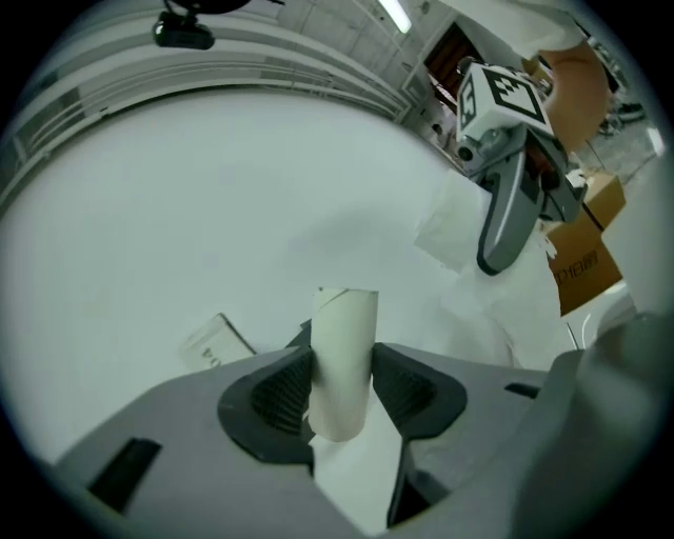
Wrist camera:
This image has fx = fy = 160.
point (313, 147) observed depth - 0.515 m.
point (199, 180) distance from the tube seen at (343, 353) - 0.441 m.
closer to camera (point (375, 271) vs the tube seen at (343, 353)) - The tube seen at (343, 353).
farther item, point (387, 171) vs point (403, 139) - Point (403, 139).
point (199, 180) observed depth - 0.264 m.
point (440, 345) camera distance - 0.319 m.
